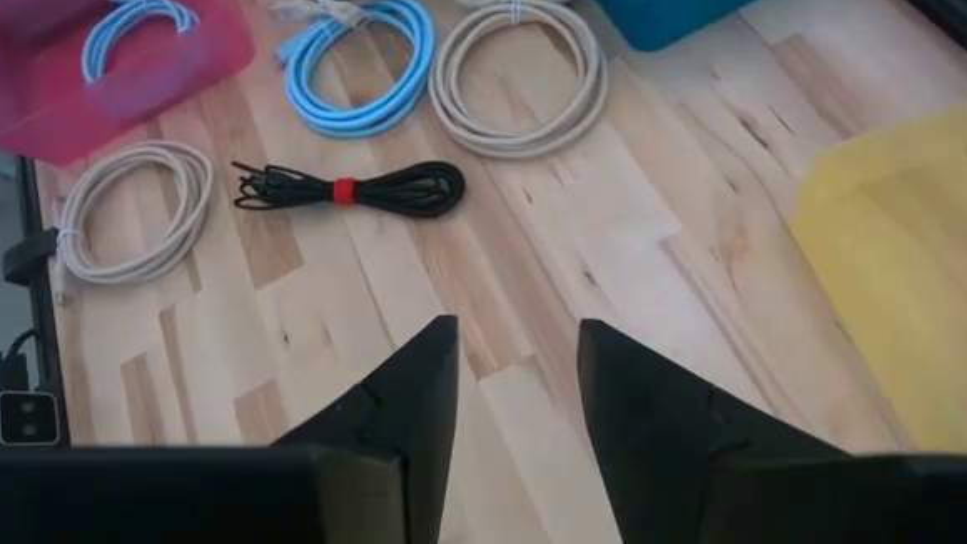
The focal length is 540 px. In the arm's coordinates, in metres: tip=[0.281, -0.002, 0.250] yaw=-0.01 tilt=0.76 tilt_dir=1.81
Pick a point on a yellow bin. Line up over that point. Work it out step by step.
Yellow bin: pixel (899, 199)
Spot straight below the gripper: (579, 422)
Offset right in the picture: about 0.213 m
Offset up in the picture: about 0.133 m
Picture right, in the arm's axes = (cos(yaw), sin(yaw)) = (cos(-0.01), sin(-0.01)) = (1.000, -0.010)
Picture up, in the arm's axes = (-sin(yaw), cos(yaw)) = (0.010, 1.000)
Move = offset right * picture right + offset up * picture up = 0.213 * (1.000, -0.010) + 0.133 * (0.010, 1.000) = (0.214, 0.131) m
New position = tip + move = (0.281, -0.002) + (0.214, 0.131) = (0.495, 0.129) m
Length of the move = sqrt(0.214^2 + 0.131^2) = 0.251 m
Lined up to begin with (within 0.02 m)? 0.251 >= 0.02, so no
